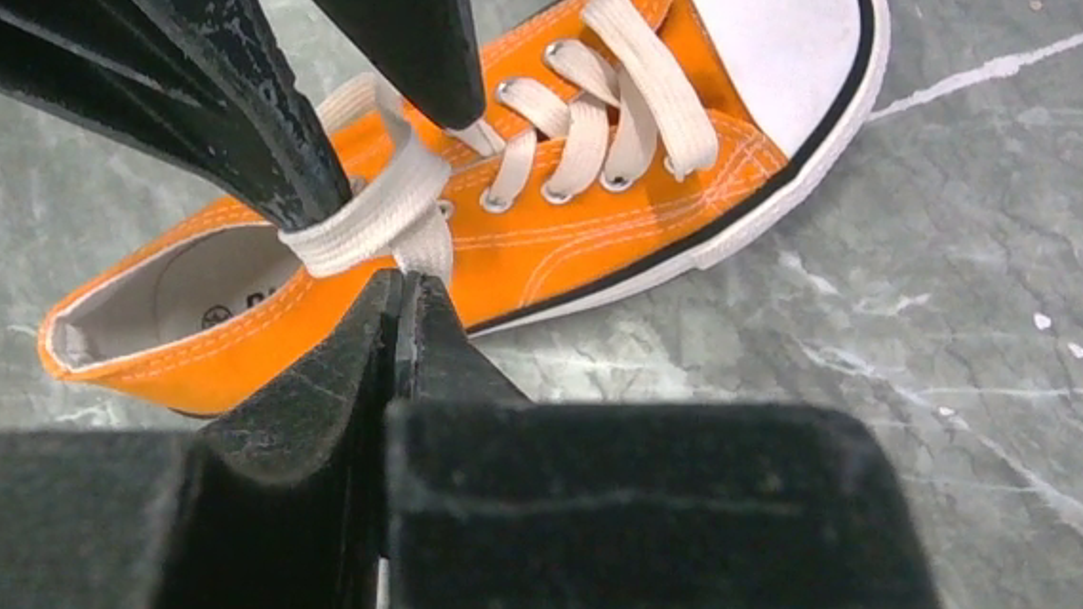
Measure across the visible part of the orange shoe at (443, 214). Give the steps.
Real size: about 23.6 cm
Edge pixels: (76, 379), (887, 15)
Size in pixels = sqrt((887 - 76)^2 + (379 - 15)^2) = 889 px
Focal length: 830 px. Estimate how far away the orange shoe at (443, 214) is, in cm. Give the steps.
Depth = focal length * real size / size in pixels = 830 * 23.6 / 889 = 22.0 cm
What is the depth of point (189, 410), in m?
0.25
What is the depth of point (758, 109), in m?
0.21
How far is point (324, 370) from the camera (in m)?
0.10
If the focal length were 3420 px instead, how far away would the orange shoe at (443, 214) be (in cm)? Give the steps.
Depth = focal length * real size / size in pixels = 3420 * 23.6 / 889 = 90.8 cm
